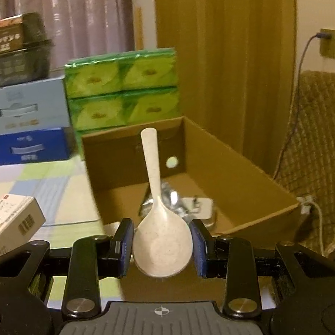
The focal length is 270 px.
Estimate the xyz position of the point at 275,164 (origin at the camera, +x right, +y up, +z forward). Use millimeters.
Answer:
(442, 11, 1068)

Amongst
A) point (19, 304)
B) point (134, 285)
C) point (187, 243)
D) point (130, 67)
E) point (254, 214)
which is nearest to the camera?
point (19, 304)

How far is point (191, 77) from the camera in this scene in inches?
32.86

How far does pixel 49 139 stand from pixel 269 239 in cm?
57.3

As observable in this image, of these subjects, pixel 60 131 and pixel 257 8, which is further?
pixel 257 8

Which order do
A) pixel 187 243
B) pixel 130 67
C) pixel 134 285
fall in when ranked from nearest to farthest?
1. pixel 187 243
2. pixel 134 285
3. pixel 130 67

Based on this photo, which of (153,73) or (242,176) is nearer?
(242,176)

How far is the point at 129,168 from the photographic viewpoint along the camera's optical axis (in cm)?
54.8

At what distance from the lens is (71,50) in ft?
4.74

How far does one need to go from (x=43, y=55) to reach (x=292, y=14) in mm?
811

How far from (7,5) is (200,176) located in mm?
1539

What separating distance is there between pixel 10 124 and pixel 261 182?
0.60 metres

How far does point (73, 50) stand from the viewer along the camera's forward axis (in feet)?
4.73

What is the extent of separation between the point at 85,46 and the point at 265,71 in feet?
3.49

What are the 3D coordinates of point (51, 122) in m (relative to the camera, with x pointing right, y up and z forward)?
(-0.285, 0.110, 0.634)

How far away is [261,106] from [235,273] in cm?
94.8

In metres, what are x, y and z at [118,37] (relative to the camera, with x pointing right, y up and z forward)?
(-0.275, 0.733, 1.429)

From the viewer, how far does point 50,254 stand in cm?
8.5

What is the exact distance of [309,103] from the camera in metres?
0.76

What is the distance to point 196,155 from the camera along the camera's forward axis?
0.53m

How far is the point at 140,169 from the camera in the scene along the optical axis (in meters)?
0.56

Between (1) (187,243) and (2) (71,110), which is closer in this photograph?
(1) (187,243)

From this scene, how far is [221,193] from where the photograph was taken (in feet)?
1.52
